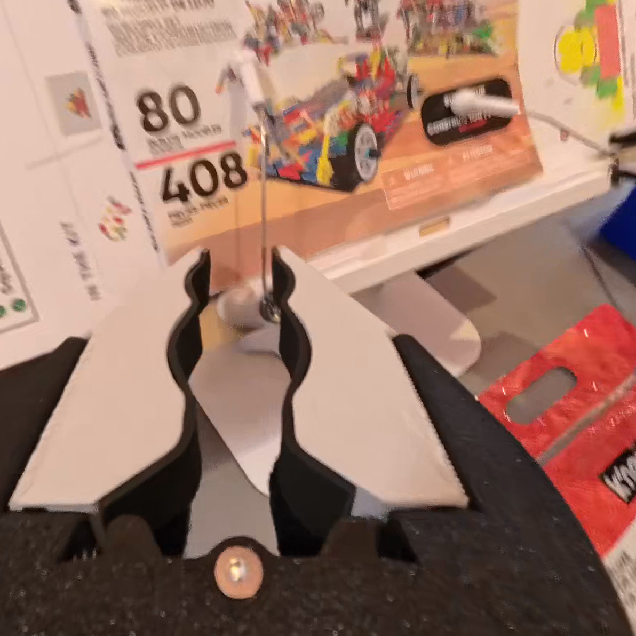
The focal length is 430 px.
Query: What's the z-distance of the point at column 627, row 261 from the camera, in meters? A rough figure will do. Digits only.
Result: 0.47
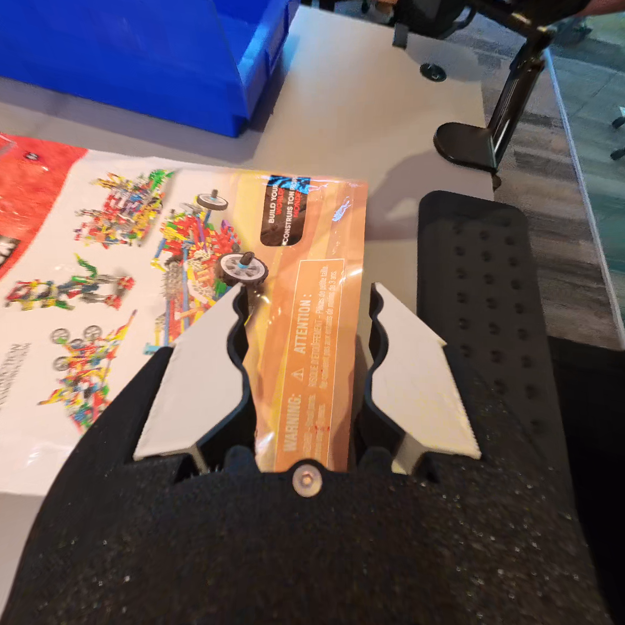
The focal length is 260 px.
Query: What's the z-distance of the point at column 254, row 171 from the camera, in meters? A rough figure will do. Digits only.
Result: 0.24
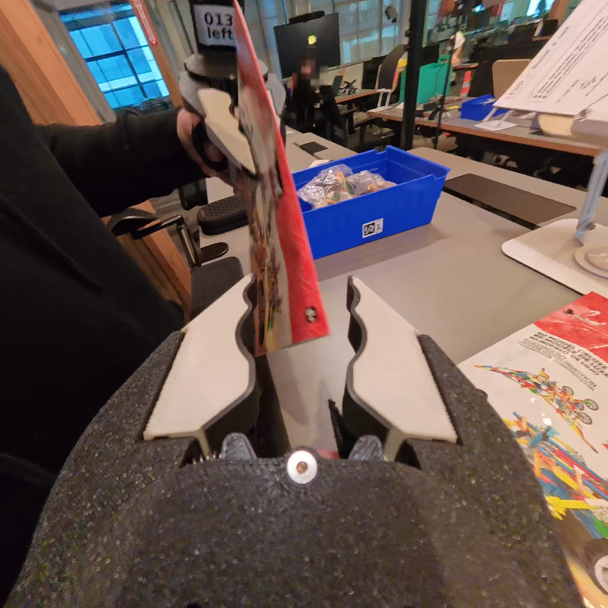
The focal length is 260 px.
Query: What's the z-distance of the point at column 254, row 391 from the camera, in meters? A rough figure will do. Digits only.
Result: 0.07
